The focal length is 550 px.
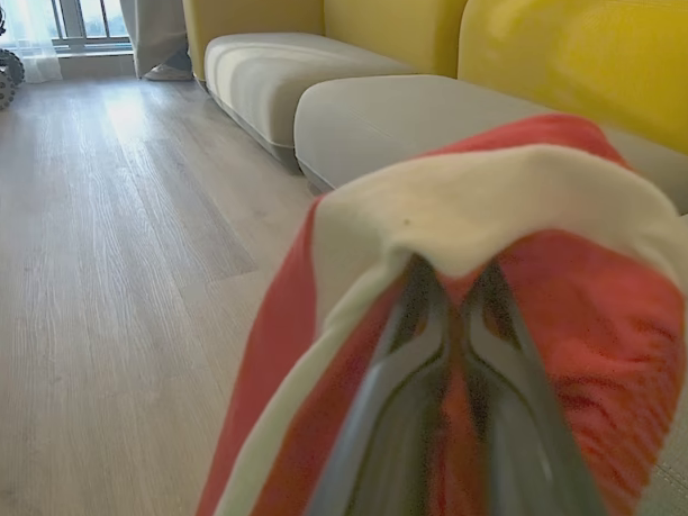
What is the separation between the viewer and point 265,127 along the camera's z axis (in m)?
1.937

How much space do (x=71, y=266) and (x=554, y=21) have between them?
4.534ft

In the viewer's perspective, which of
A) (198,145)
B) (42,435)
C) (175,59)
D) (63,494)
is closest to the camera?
(63,494)

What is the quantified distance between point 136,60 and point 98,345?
2.509m

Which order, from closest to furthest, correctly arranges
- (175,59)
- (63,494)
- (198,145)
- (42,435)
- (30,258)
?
(63,494), (42,435), (30,258), (198,145), (175,59)

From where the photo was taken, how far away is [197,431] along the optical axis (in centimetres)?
96.1

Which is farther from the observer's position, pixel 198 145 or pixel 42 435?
pixel 198 145

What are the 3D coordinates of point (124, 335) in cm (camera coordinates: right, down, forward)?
(-41.8, 14.7, 120.7)

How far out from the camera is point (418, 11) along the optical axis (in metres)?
2.008

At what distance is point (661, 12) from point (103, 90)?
292.4 centimetres

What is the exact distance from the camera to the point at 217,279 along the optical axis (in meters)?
1.371

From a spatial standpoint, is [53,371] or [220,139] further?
[220,139]

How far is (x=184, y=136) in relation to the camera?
2381 mm

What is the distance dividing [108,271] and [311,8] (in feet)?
6.298

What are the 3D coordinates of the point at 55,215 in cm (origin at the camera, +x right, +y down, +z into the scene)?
(-80.1, -12.8, 175.3)

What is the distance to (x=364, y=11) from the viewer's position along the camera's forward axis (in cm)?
242.5

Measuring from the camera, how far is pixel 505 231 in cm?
8.4

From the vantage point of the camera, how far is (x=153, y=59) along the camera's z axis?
10.611 feet

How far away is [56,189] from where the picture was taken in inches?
75.92

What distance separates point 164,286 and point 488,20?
1.219m

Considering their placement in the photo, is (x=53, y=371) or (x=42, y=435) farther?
(x=53, y=371)

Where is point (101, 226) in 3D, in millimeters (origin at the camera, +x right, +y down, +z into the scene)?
(-646, -91, 1667)
